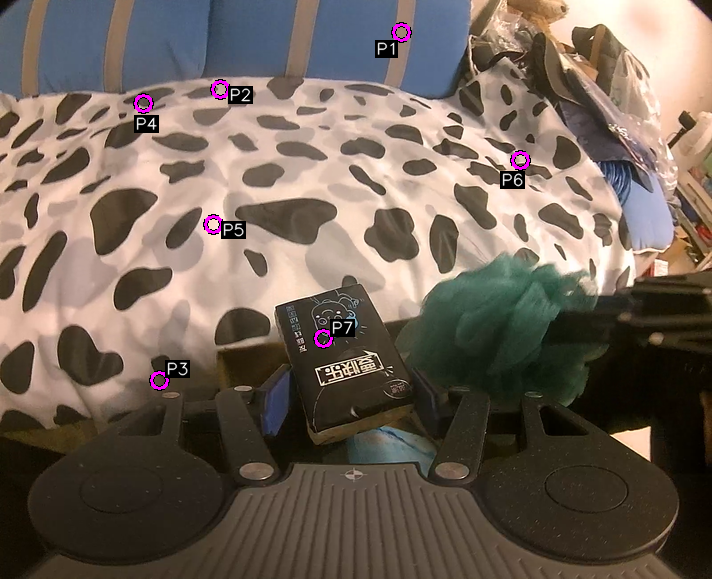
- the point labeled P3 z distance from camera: 27.1cm
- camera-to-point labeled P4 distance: 44.9cm
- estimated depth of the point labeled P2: 50.3cm
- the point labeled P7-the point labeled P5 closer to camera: The point labeled P7
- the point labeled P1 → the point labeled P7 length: 74.4cm
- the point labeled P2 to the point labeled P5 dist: 39.4cm
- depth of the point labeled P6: 58.2cm
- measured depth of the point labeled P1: 55.9cm
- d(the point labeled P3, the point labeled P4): 52.0cm
